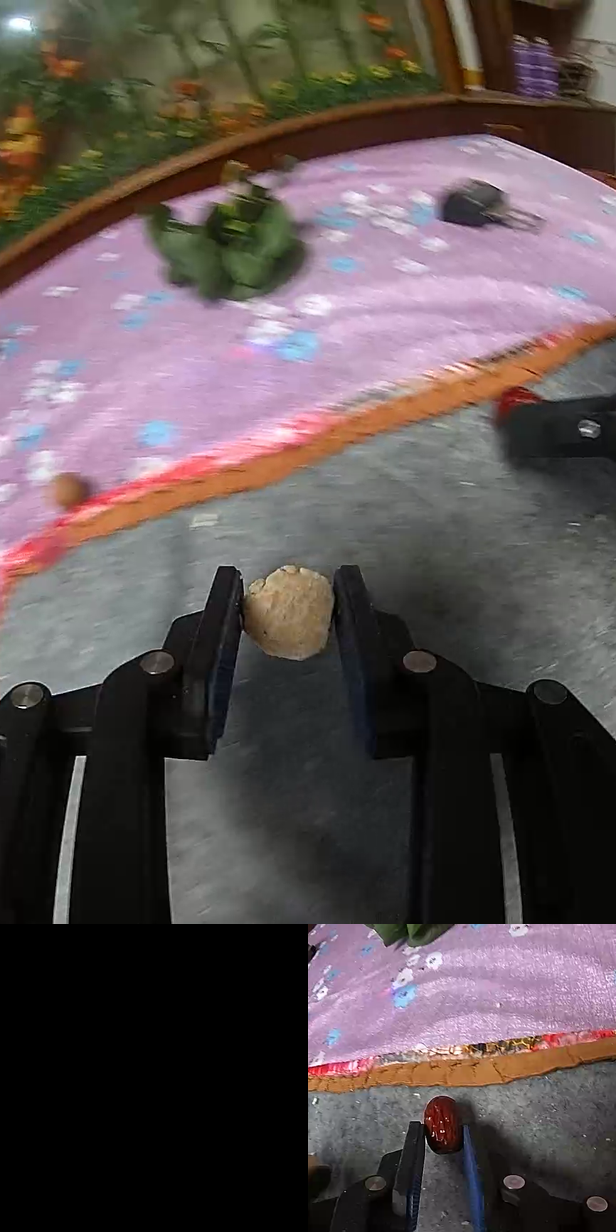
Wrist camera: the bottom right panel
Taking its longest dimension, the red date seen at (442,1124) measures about 1 inch.
